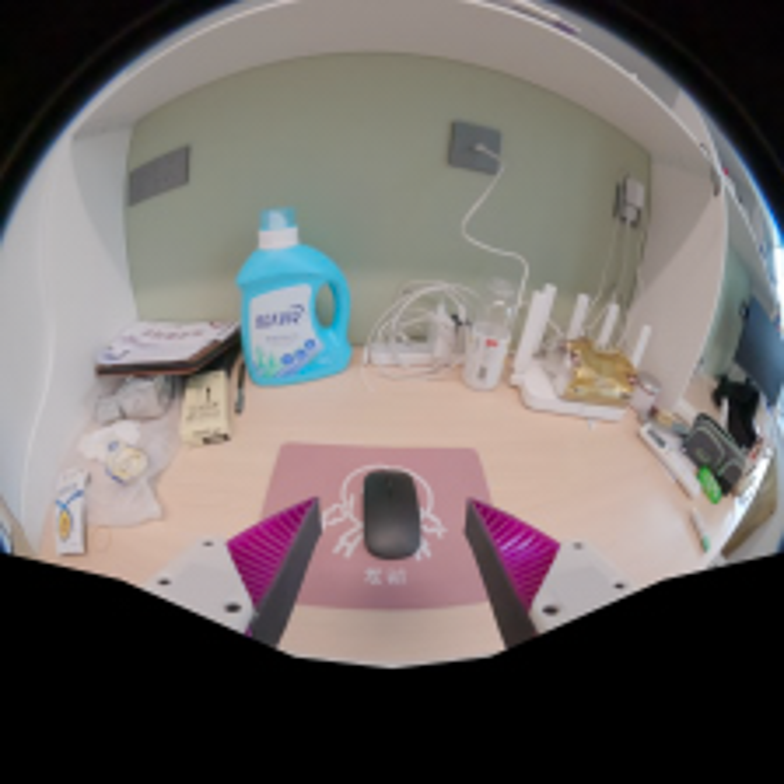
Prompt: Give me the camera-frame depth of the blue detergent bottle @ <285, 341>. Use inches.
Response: Somewhere near 17.4 inches.

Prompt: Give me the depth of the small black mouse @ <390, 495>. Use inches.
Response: Somewhere near 12.2 inches.

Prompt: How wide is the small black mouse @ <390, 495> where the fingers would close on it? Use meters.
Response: Close to 0.053 meters.

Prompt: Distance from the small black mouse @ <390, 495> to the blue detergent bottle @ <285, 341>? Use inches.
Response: I'd say 10.9 inches.

